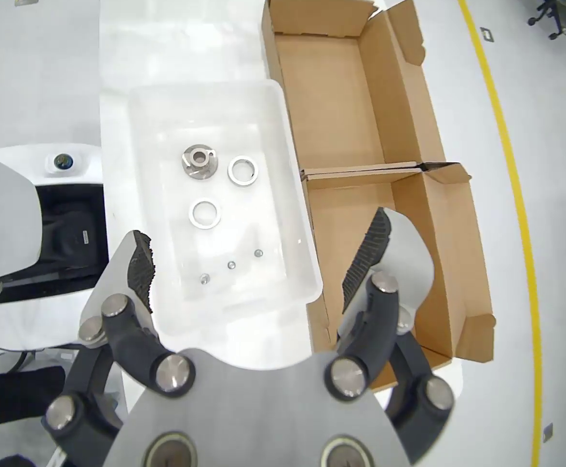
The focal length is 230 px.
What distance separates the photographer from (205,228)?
1.118ft

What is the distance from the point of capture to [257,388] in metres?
0.057

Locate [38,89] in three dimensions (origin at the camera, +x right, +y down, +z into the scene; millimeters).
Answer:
(-1036, -607, 788)

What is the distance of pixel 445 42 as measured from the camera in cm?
149.0

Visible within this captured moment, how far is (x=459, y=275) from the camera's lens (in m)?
0.532

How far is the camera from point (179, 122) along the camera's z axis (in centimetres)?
34.7

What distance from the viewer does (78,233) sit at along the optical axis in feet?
2.100

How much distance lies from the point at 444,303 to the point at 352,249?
170 mm

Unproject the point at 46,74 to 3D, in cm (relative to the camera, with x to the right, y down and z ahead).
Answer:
(-101.2, -67.8, 79.3)

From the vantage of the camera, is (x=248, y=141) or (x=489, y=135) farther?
(x=489, y=135)

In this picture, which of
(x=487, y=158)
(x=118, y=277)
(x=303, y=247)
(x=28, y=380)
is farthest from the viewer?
(x=487, y=158)

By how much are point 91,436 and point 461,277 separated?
0.653 m

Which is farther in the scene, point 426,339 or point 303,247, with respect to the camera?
point 426,339

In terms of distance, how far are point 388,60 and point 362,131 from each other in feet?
0.460

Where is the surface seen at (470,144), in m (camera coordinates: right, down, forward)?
(1.195, -0.566, 1.480)

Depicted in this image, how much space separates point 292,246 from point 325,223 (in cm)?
7.6

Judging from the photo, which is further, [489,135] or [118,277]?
[489,135]

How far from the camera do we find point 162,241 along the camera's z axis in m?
0.334

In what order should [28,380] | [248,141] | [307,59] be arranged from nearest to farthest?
1. [248,141]
2. [307,59]
3. [28,380]

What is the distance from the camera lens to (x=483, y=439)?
1403 millimetres

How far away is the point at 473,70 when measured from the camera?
1535 millimetres

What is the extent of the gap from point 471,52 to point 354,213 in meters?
2.074

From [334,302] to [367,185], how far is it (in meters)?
0.221
